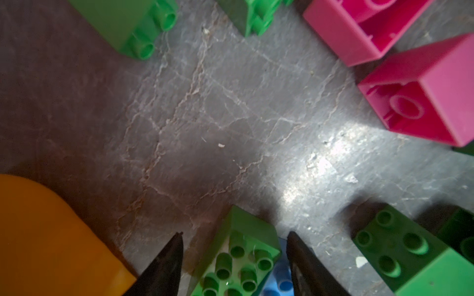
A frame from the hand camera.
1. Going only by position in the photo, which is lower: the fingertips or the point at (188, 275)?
The point at (188, 275) is lower in the photo.
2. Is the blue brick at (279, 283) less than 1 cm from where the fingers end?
no
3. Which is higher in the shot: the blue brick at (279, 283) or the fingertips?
In the shot, the fingertips appear higher than the blue brick at (279, 283).
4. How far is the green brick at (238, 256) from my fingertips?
It's 0.4 in.
